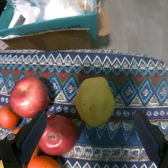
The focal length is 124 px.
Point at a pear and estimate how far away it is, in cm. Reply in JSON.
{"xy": [94, 101], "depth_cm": 17.3}
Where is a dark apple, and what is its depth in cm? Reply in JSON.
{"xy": [57, 135], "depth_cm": 16.4}
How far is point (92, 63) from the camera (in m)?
0.23
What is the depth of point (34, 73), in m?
0.23
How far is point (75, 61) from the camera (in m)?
0.23
